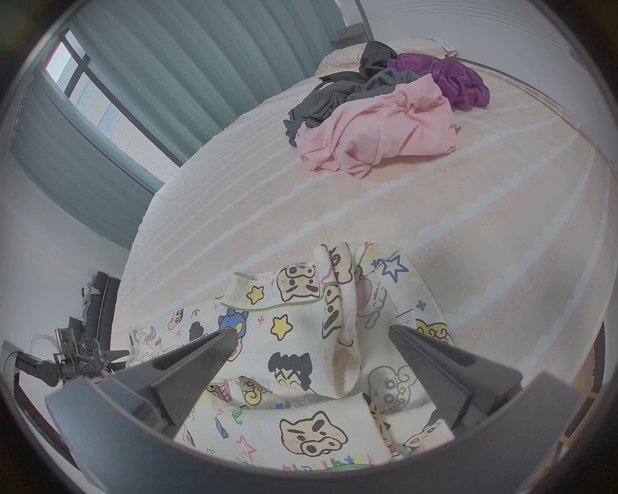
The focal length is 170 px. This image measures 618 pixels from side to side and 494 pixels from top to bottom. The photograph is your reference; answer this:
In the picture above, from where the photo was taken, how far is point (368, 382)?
0.104 m

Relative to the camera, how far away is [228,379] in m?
0.144

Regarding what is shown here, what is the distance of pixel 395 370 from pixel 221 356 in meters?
0.124

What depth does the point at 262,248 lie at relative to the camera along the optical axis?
0.217 metres

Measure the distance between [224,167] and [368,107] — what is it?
44.1 cm

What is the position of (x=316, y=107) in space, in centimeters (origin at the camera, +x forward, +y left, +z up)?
(25.6, -1.7, 26.3)

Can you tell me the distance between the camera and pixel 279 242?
210 millimetres

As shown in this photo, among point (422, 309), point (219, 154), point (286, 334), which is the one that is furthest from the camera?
point (219, 154)

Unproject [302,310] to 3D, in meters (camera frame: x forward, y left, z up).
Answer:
(0.146, 0.005, -0.057)

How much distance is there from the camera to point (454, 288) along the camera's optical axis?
0.111m

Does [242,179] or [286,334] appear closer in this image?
[286,334]

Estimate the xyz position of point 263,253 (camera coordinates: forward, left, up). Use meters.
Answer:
(0.212, 0.057, -0.009)

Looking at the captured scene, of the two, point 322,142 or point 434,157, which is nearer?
point 434,157

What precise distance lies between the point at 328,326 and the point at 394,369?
6.5cm

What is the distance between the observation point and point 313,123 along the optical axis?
0.275m

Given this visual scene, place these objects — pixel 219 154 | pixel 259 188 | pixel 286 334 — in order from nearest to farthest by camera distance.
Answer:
pixel 286 334 < pixel 259 188 < pixel 219 154

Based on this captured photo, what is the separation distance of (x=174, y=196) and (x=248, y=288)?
73.2cm

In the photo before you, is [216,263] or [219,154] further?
[219,154]

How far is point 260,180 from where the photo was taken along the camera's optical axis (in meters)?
0.304

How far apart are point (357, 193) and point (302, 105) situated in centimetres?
28.3

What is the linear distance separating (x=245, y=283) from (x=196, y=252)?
0.184 metres

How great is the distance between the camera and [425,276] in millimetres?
127

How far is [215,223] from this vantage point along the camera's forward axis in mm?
307
